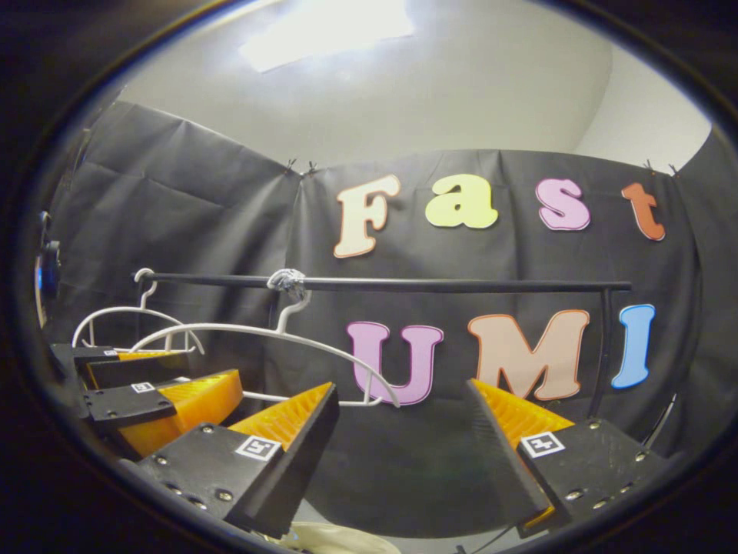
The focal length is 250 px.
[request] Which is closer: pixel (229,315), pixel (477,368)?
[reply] Pixel (477,368).
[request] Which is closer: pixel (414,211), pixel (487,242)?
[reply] Pixel (487,242).
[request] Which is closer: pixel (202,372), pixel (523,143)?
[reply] Pixel (202,372).
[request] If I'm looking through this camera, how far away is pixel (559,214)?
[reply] 576 mm.
